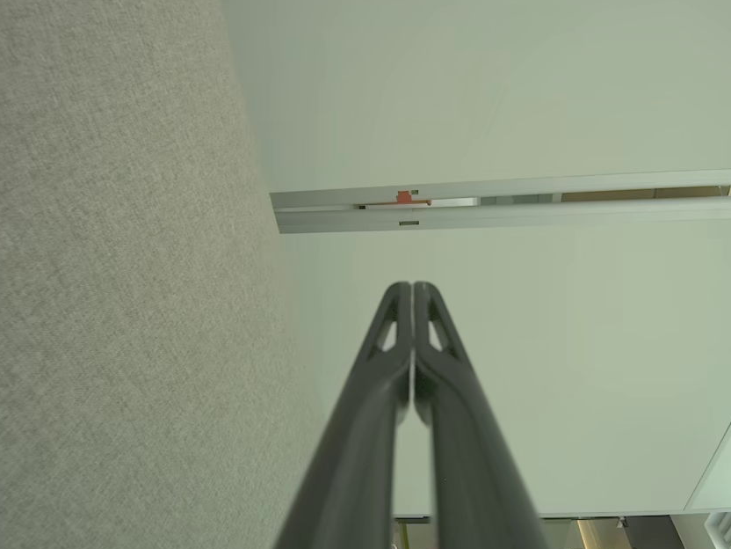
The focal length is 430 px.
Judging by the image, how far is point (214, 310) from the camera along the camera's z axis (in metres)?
0.298

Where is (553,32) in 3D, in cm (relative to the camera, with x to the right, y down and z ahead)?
(26.5, -34.1, 57.5)

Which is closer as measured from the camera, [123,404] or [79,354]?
[79,354]

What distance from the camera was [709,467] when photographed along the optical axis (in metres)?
1.055

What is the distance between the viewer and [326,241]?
0.785 metres

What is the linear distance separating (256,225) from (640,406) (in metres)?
0.973

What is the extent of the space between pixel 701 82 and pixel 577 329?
47.2cm

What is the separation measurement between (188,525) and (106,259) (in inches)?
6.52

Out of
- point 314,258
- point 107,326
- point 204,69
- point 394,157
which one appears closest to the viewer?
point 107,326

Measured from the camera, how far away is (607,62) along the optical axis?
0.584m

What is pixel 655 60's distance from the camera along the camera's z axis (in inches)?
22.58

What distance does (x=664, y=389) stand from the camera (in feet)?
2.933

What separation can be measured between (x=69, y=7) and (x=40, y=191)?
84 mm

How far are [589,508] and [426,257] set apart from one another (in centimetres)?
91.5

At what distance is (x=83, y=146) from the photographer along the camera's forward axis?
194 mm

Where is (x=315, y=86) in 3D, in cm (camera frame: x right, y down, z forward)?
(-7.4, -28.7, 65.2)

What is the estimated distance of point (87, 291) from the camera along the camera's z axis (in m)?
0.194

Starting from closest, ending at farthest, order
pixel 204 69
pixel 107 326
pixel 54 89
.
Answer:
pixel 54 89 → pixel 107 326 → pixel 204 69

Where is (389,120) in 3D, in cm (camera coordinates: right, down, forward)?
(3.9, -24.4, 66.7)

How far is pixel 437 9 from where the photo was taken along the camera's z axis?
1.896ft

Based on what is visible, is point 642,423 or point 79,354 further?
point 642,423

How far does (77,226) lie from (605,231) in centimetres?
76.3

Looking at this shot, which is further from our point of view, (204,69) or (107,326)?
(204,69)
